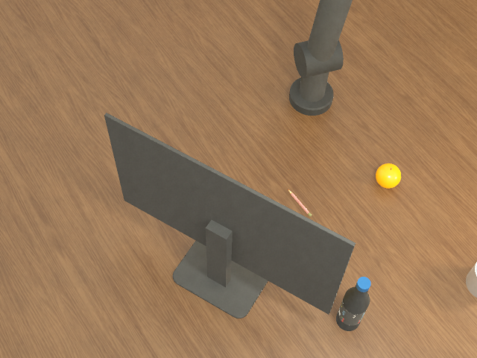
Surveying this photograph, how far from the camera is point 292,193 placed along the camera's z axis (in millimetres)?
1923

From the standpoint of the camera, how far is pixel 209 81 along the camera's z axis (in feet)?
7.002

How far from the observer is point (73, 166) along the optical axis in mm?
1962

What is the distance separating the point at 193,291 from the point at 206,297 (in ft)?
0.119

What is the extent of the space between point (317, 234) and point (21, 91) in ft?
3.802

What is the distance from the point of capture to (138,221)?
1.874 meters

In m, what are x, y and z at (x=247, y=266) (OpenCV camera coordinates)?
(0.020, 0.209, 1.664)

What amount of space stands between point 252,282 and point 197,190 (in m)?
0.392

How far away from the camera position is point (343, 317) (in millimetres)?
1672

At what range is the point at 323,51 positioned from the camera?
1853 mm

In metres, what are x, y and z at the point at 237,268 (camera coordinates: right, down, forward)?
(-0.003, 0.230, 1.799)

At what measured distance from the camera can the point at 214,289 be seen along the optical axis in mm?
1766

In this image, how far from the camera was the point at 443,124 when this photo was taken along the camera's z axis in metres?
2.067

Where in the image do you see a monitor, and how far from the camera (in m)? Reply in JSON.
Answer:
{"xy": [228, 227], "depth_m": 1.551}

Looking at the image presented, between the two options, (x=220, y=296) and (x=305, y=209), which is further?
(x=305, y=209)

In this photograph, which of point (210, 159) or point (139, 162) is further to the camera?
point (210, 159)

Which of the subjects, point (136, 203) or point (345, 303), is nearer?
point (345, 303)

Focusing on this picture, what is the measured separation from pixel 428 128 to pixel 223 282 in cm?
78.7
